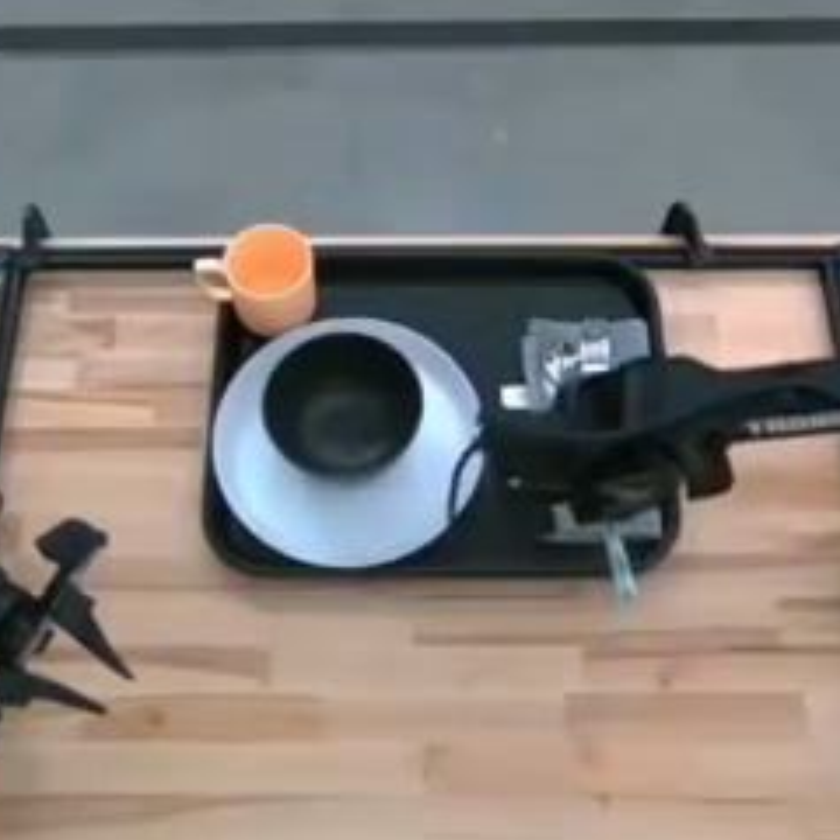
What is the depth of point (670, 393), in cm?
72.9
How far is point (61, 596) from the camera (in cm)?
85.1
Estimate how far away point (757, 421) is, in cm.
70.4
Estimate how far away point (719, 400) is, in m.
0.718
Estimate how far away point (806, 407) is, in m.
0.694
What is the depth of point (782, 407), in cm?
70.0
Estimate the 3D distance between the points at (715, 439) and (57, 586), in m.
0.500
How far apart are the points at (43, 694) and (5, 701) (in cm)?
2.8
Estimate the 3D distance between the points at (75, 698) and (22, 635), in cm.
6.2
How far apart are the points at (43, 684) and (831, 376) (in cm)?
59.5
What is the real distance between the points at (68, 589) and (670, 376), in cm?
47.1
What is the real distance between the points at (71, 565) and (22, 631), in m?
0.063
